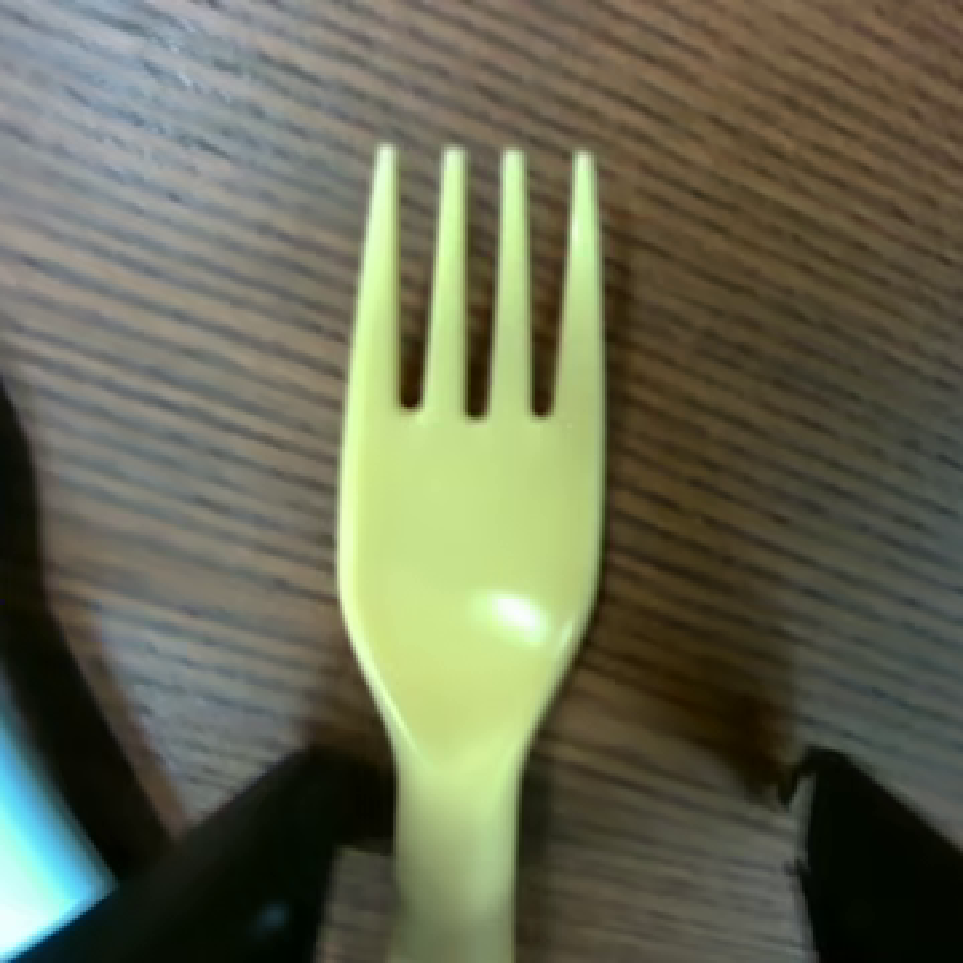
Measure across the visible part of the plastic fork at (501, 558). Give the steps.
Real span ≈ 2.6 cm
Edges: (337, 552), (596, 563)
Span in pixels = √((596 - 337)² + (563 - 552)²) = 259 px
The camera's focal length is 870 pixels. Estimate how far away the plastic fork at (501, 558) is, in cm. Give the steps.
Depth = focal length × real span / span in pixels = 870 × 2.6 / 259 = 8.7 cm
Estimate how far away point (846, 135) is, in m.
0.084
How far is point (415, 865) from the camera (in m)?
0.090
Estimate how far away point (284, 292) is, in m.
0.084
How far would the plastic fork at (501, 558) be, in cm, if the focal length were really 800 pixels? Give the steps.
Depth = focal length × real span / span in pixels = 800 × 2.6 / 259 = 8.0 cm
